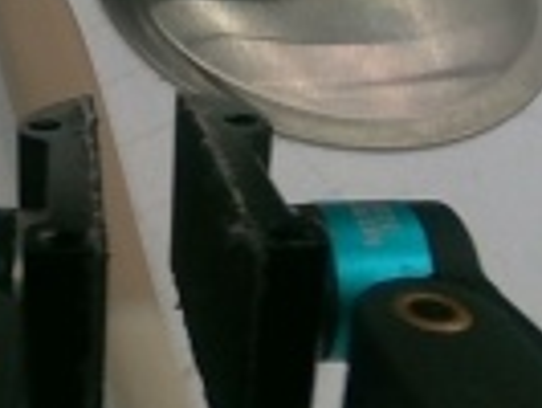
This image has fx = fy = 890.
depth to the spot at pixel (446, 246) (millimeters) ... 84
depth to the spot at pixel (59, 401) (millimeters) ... 78
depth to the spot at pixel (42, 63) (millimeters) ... 217
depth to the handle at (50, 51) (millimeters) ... 219
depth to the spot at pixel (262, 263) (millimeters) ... 77
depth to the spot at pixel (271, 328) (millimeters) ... 78
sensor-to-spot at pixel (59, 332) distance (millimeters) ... 76
